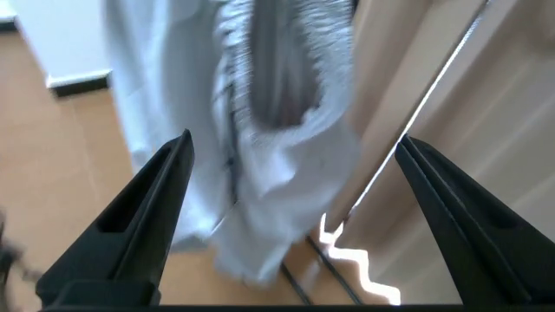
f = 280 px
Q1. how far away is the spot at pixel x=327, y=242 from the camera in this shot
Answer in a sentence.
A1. The estimated depth of the spot at pixel x=327, y=242 from the camera is 1.067m.

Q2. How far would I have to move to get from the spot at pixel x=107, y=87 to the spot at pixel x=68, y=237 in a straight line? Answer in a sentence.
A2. Measured point to point, the spot at pixel x=107, y=87 and the spot at pixel x=68, y=237 are 0.944m apart.

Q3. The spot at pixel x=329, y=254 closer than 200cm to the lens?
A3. Yes

